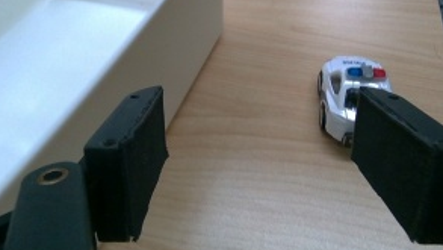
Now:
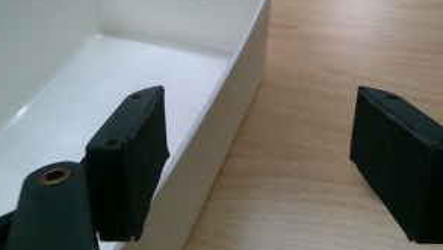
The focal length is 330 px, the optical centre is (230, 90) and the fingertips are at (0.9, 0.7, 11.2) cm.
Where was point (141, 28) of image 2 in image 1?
out of view
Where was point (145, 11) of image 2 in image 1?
out of view
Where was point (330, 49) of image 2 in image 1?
[294, 7]
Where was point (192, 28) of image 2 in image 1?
out of view
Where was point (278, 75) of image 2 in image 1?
[238, 33]
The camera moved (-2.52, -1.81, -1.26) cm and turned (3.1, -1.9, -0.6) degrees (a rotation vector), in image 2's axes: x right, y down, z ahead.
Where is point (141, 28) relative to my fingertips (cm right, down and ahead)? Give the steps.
Same point in image 1: out of view, so can't triangulate
Depth by eye: about 32.8 cm
Right of the camera = (x - centre x) * depth / focal length = (141 - 230) * 32.8 / 330 = -8.8 cm
Down from the camera = (y - centre y) * depth / focal length = (28 - 90) * 32.8 / 330 = -6.2 cm
Offset = (right, down, depth) - fingertips = (-8.8, -6.2, 32.8) - (0.9, 0.7, 11.2) = (-9.7, -6.9, 21.6) cm
Is that point where the fingertips would close? no
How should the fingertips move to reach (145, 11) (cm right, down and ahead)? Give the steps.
Same point in image 1: out of view, so can't triangulate
Depth by eye: about 31.4 cm
Right of the camera = (x - centre x) * depth / focal length = (145 - 230) * 31.4 / 330 = -8.1 cm
Down from the camera = (y - centre y) * depth / focal length = (11 - 90) * 31.4 / 330 = -7.5 cm
Offset = (right, down, depth) - fingertips = (-8.1, -7.5, 31.4) - (0.9, 0.7, 11.2) = (-9.0, -8.2, 20.2) cm
Is that point where the fingertips would close? no
